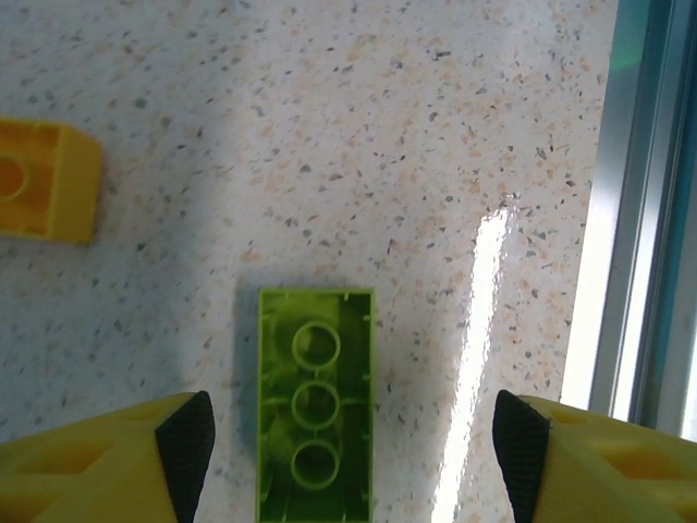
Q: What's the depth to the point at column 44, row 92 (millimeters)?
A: 135 millimeters.
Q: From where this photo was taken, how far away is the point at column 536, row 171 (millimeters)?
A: 142 millimeters.
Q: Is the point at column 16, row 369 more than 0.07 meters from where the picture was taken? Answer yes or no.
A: Yes.
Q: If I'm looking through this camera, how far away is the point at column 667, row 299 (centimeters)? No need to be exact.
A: 15 centimeters.
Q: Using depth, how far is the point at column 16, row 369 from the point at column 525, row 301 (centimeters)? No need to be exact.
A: 16 centimeters.
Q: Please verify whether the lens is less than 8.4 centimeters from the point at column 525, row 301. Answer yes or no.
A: No.
